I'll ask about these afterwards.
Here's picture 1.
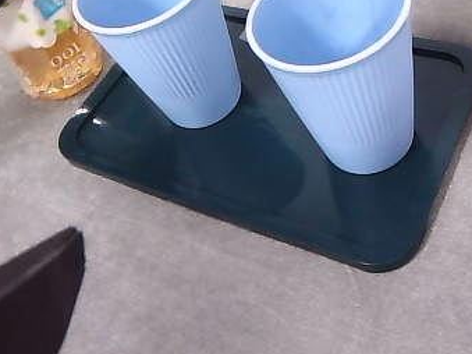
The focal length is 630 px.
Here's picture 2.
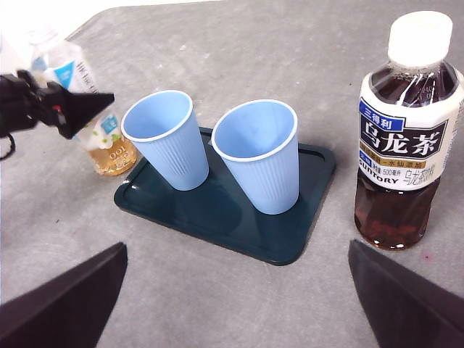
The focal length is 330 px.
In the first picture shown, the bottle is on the left.
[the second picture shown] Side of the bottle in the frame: left.
